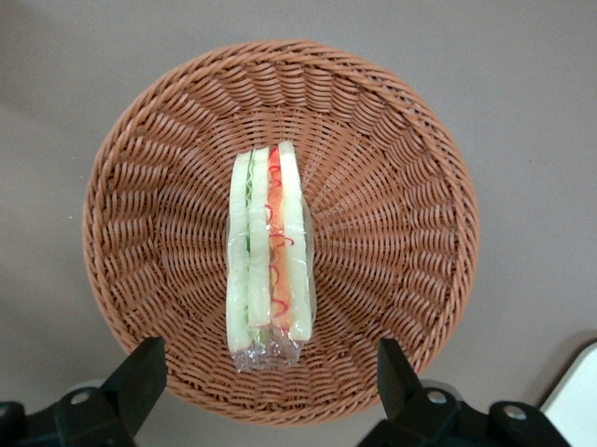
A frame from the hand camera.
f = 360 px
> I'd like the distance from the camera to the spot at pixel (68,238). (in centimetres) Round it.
32 cm
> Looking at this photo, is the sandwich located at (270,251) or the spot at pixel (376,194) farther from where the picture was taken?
the spot at pixel (376,194)
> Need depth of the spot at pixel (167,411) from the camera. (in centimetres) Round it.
35 cm
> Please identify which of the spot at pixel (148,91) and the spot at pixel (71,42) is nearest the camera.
the spot at pixel (148,91)
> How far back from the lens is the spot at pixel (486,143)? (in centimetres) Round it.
30 cm
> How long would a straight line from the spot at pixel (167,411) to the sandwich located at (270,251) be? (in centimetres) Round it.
24 cm
